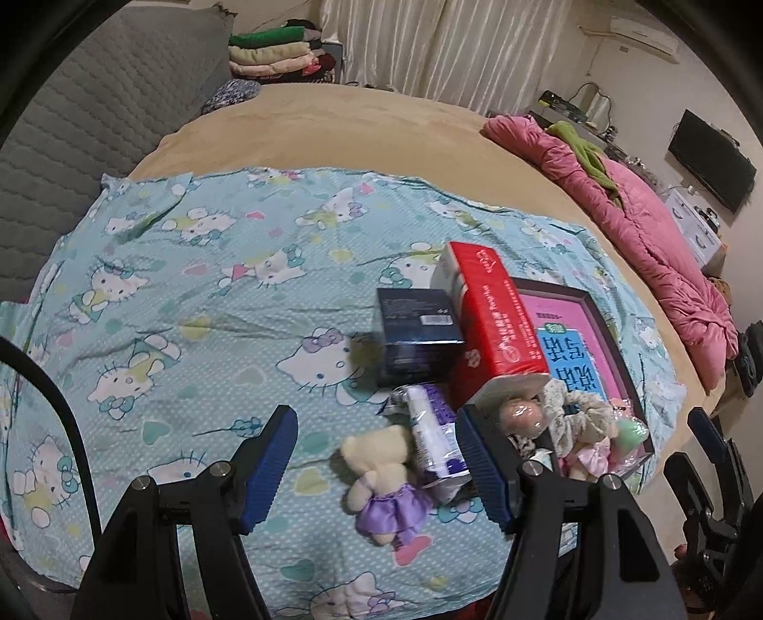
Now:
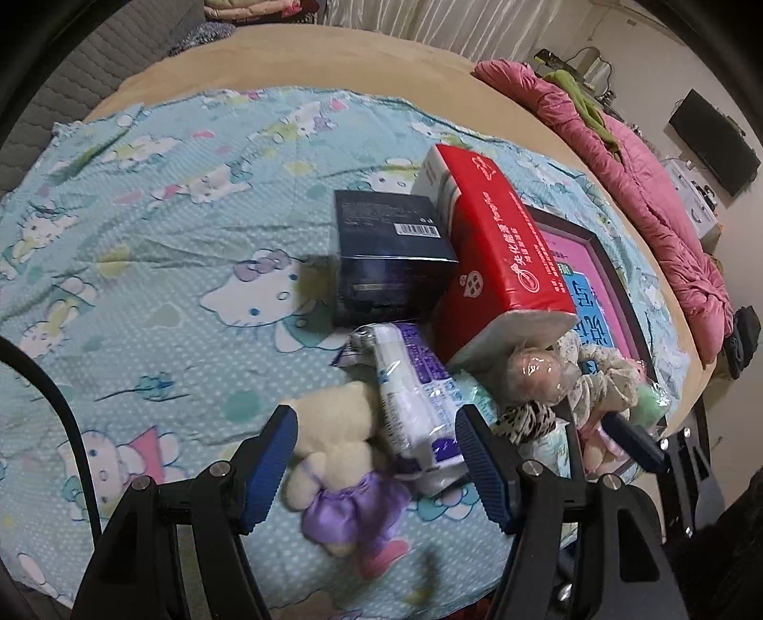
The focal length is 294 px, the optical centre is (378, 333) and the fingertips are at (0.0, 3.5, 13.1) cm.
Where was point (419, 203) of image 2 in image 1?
[438, 295]
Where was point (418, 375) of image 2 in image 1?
[437, 419]
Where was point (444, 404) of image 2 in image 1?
[454, 438]
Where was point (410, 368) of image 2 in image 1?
[432, 415]
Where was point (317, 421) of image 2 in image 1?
[369, 450]
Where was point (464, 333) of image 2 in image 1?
[469, 391]
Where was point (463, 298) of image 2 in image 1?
[467, 368]
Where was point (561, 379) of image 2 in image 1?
[541, 420]
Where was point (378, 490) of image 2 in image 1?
[411, 496]
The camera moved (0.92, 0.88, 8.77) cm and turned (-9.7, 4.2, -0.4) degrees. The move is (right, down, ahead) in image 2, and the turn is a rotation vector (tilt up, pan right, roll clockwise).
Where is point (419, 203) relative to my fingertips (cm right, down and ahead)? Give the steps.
In image 1: (438, 295)
Lens distortion: too large to triangulate
Depth ≈ 20.0 cm
Right of the camera ≈ 3.0 cm
Down from the camera ≈ -9.6 cm
Offset = (right, down, depth) − fingertips = (3.0, -9.6, 20.0) − (0.0, 3.5, 13.1) = (3.0, -13.1, 6.9) cm
Is that point where the fingertips would close? no
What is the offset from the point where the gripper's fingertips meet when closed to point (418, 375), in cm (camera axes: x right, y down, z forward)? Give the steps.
In image 1: (437, 419)
Lens distortion: small
Without the rotation = (437, 419) rotated by (9.7, -4.2, 0.4) degrees = (413, 367)
Shift in y = 367 − 375 = -8 px, too small to triangulate
Depth ≈ 16.3 cm
Right of the camera = (x − centre x) × depth / focal length = (418 − 378) × 16.3 / 294 = 2.2 cm
Down from the camera = (y − centre y) × depth / focal length = (375 − 333) × 16.3 / 294 = 2.3 cm
Offset = (right, down, depth) − fingertips = (2.2, 2.3, 16.3) − (0.0, 3.5, 13.1) = (2.2, -1.2, 3.2) cm
Is that point where the fingertips would close? no
